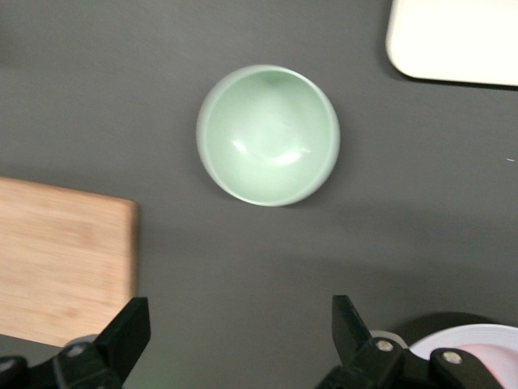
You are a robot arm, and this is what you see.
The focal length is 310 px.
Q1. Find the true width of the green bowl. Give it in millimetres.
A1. Around 144 millimetres, I'd say.

